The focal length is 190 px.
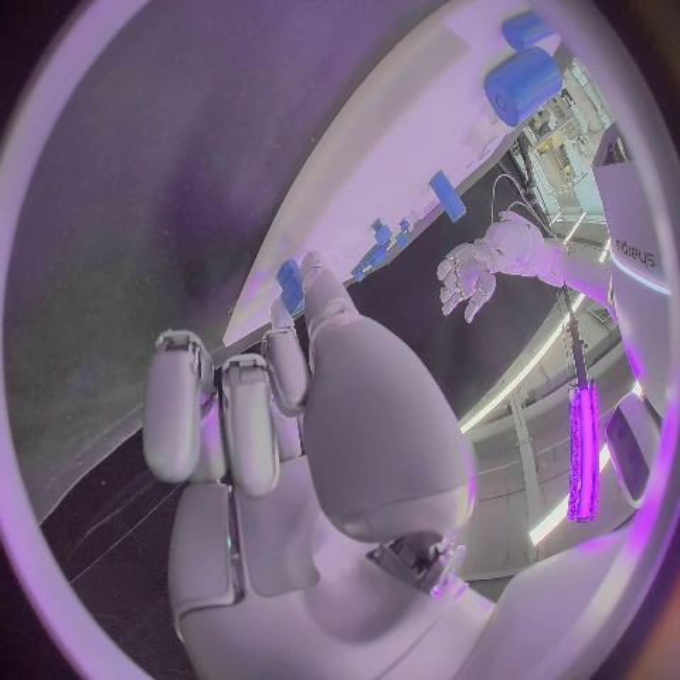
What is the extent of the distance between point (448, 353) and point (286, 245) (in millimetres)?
1328

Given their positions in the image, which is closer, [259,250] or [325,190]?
[325,190]

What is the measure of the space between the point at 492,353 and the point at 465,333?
26.3cm

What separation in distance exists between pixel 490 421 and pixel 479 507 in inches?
42.57

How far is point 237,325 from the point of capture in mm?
153

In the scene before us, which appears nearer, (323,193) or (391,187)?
(323,193)

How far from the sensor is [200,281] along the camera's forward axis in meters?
0.079

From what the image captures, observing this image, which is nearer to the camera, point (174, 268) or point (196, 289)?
point (174, 268)

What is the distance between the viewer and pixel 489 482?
1713 mm

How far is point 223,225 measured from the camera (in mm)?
64

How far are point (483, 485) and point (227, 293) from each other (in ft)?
9.924

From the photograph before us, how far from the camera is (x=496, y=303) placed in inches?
39.68

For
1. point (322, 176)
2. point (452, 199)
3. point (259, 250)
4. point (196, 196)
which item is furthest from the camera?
point (452, 199)

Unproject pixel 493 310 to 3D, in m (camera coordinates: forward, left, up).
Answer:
(1.022, -1.089, 0.156)

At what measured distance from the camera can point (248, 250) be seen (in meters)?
0.090

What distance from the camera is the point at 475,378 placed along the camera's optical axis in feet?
3.703

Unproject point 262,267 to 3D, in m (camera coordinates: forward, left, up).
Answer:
(0.108, 0.043, 0.035)

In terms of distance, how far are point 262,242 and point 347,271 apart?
0.215 meters

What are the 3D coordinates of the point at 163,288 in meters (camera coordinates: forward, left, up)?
(0.061, 0.072, 0.018)

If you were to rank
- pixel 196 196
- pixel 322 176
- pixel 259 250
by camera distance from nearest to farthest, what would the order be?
pixel 196 196
pixel 322 176
pixel 259 250

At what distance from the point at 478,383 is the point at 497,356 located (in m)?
0.216

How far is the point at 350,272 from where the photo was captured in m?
0.316

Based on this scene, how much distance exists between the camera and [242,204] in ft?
0.208
